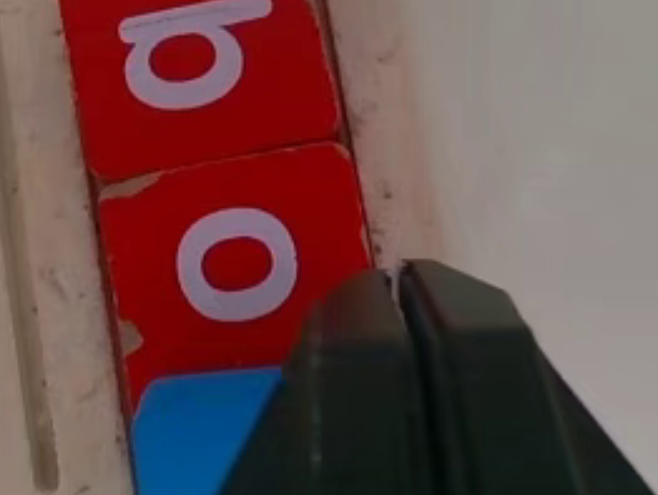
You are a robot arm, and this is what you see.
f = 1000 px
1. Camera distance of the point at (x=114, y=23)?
4.4 inches
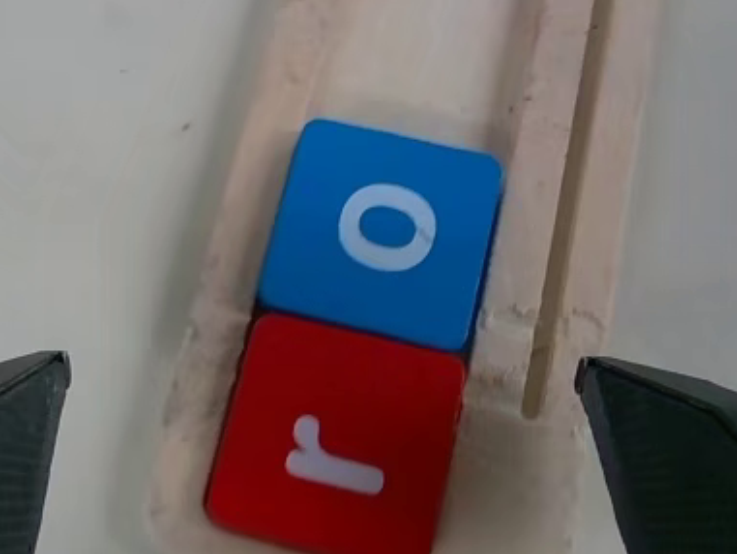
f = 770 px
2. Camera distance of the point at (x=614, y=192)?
5.2 inches
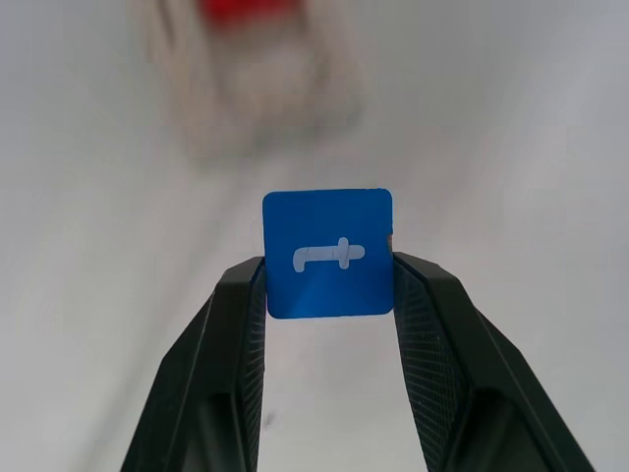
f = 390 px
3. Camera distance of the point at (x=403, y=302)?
3.5 inches
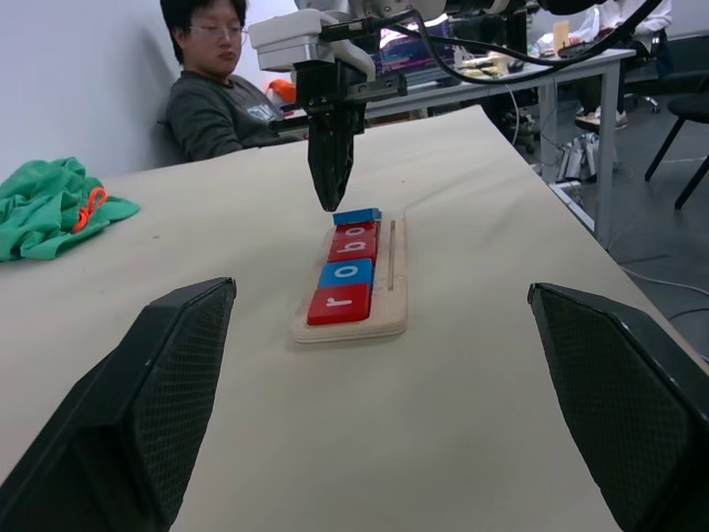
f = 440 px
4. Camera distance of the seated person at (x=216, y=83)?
43.8 inches
